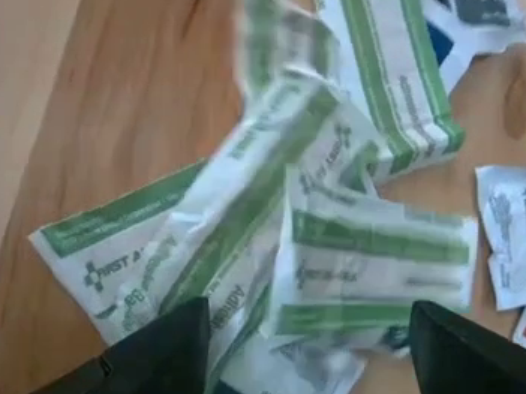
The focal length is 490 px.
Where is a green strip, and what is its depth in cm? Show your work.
Pixel: (74, 234)
Endpoints: (49, 244), (190, 185)
Size in the image = sqrt((190 - 49)^2 + (244 - 185)^2) = 153 px
Physical size ≈ 3.3 cm
Depth = focal length * physical size / size in the image = 490 * 3.3 / 153 = 10.6 cm
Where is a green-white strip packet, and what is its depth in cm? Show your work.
Pixel: (376, 255)
Endpoints: (362, 347), (384, 201)
Size in the image = sqrt((384 - 362)^2 + (347 - 201)^2) = 148 px
Physical size ≈ 4.2 cm
Depth = focal length * physical size / size in the image = 490 * 4.2 / 148 = 13.9 cm
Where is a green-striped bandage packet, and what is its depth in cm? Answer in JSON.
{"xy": [366, 0], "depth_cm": 14.1}
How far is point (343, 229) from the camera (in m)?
0.129
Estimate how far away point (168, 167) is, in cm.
11.2
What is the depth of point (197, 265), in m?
0.107
